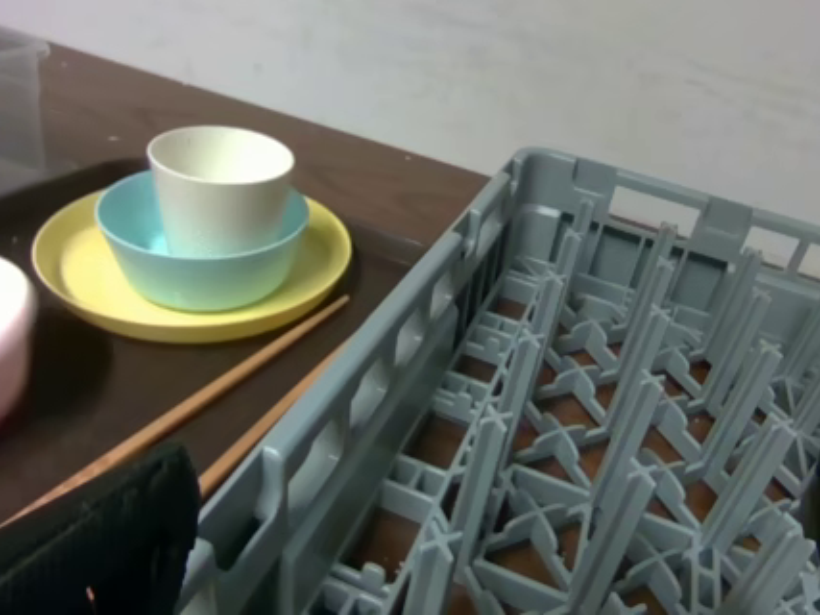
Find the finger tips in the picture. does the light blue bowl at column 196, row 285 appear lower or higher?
Higher.
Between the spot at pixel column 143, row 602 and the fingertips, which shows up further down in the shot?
The spot at pixel column 143, row 602.
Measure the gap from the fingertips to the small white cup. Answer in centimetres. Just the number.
33.1
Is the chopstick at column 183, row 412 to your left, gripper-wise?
Yes.
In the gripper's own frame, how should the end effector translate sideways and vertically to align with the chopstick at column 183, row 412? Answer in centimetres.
14.9 to the left and 11.6 down
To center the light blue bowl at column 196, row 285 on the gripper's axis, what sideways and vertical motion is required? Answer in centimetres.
16.5 to the left and 8.2 down
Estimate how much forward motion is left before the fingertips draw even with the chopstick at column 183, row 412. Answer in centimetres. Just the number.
16.9
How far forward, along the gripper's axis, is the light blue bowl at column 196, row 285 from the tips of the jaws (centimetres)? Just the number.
23.7
